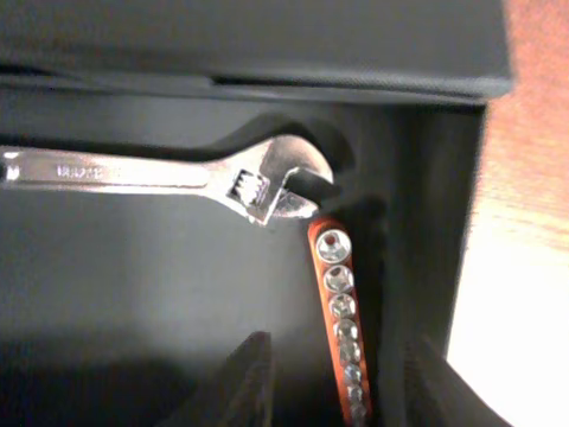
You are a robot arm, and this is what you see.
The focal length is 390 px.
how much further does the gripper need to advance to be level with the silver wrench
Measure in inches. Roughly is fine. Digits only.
4
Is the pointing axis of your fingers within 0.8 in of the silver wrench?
No.
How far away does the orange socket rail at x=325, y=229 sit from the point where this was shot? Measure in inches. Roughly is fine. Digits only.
7
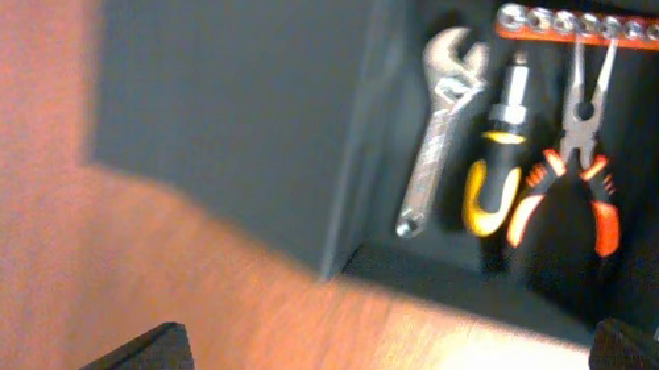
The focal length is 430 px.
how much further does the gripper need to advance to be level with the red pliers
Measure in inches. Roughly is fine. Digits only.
7
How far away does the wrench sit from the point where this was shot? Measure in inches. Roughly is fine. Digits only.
11
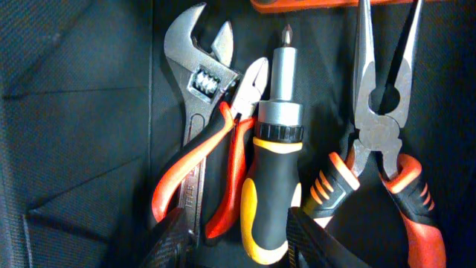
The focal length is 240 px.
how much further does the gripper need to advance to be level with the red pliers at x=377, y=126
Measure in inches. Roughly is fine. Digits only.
1
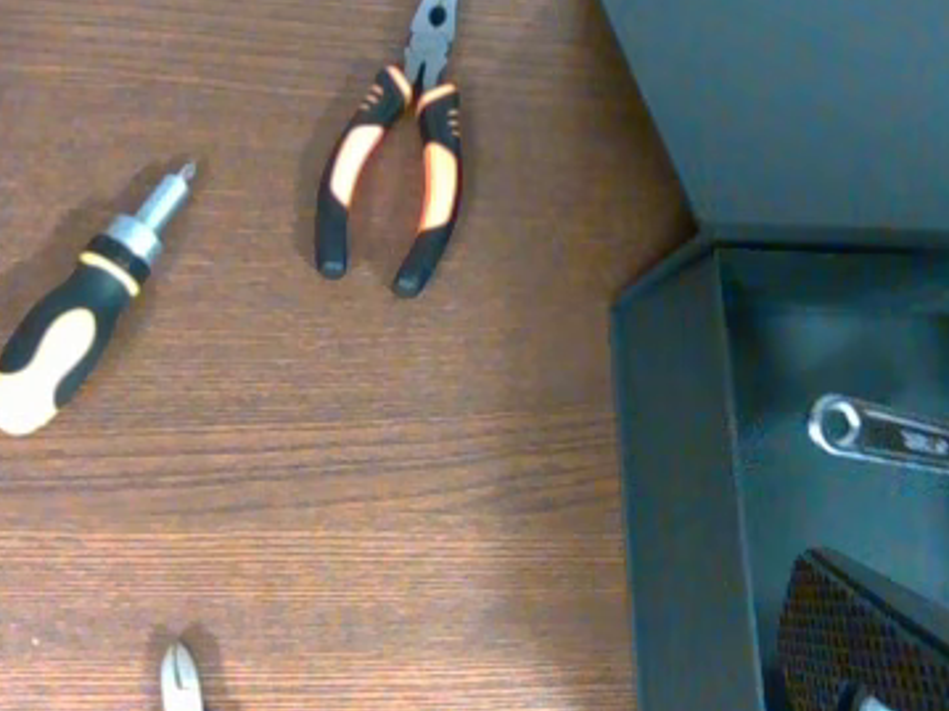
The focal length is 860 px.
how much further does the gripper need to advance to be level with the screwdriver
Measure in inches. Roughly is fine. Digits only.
7
